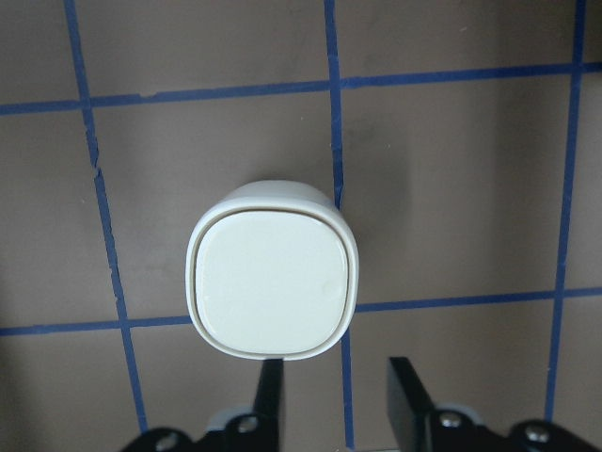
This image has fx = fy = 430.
Prompt: How far away does the trash can at (273, 288) sit from the point where this was shot?
(A) 32.7 cm (B) 7.2 cm (C) 15.3 cm
Response: A

Prompt: How far into the scene is pixel (230, 78), counting from the camera?
(A) 19.7 cm (B) 28.6 cm (C) 41.7 cm (D) 60.6 cm
Response: C

Prompt: Quick one: depth of pixel (25, 98)?
(A) 41.8 cm (B) 90.6 cm (C) 196.6 cm
Response: A

Prompt: Estimate how far from the lens pixel (52, 33) is.
(A) 26.1 cm (B) 62.1 cm (C) 95.7 cm (D) 40.3 cm
Response: D

Prompt: distance camera pixel (324, 144)
(A) 43.4 cm (B) 14.4 cm (C) 8.3 cm (D) 25.0 cm
Response: A

Prompt: I want to know how far pixel (141, 169) is from the camera.
(A) 163.9 cm (B) 43.7 cm (C) 84.6 cm
Response: B

Prompt: What is the distance between the camera and pixel (412, 319)?
(A) 22.5 cm (B) 48.2 cm
Response: B

Prompt: Between the trash can at (273, 288) and pixel (412, 319), how far is it?
(A) 21.8 cm (B) 31.6 cm (C) 45.7 cm
Response: A

